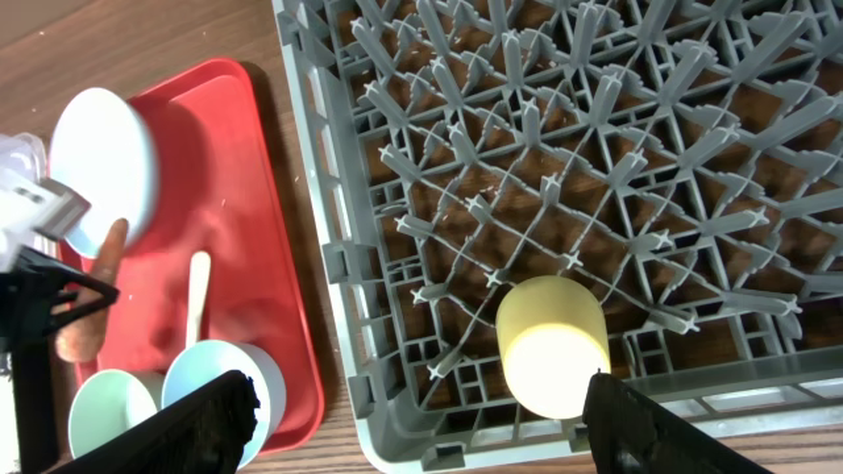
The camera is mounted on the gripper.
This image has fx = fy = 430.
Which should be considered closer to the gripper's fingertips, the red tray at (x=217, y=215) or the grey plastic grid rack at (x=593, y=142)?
grey plastic grid rack
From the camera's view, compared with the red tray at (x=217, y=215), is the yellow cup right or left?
right
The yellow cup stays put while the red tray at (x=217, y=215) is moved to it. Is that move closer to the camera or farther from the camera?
closer
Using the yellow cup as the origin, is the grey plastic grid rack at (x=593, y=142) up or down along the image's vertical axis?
up
